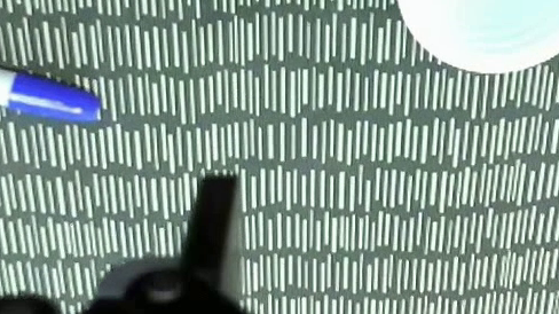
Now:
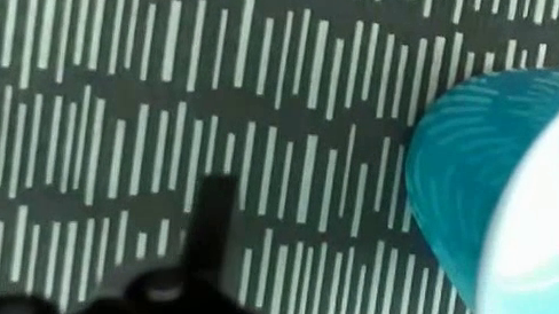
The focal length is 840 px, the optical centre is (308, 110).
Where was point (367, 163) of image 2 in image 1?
out of view
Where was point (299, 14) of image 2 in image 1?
out of view
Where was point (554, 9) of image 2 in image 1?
out of view
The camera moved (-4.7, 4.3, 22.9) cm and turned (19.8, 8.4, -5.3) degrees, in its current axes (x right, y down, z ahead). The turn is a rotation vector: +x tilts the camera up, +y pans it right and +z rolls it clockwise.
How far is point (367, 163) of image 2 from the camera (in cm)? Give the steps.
Match in image 1: out of view, so can't triangulate
Estimated depth: about 26.4 cm
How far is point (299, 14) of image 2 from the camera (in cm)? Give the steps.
Match in image 1: out of view, so can't triangulate
Estimated depth: about 25.3 cm
